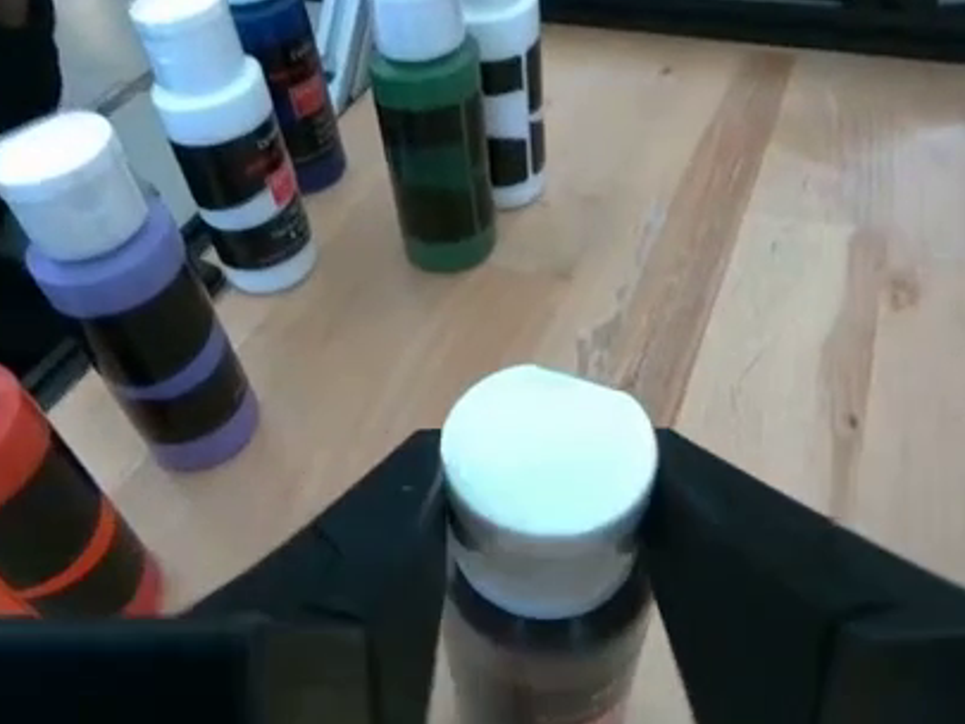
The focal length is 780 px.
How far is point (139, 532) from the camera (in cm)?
20.9
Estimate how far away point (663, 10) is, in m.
0.365
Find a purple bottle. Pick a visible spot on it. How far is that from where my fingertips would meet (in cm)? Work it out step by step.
Where the fingertips would meet: at (538, 459), depth ≈ 10.9 cm
Purple bottle: at (108, 263), depth ≈ 16.9 cm
Ahead = object depth − fingertip depth = 16.9 − 10.9 = 6.0 cm
Right of the fingertips ≈ -8.8 cm
Down from the fingertips ≈ -3.3 cm
Total distance = √(ahead² + right² + down²) = √(6.0² + (-8.8)² + (-3.3)²) = 11.2 cm
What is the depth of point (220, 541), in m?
0.204
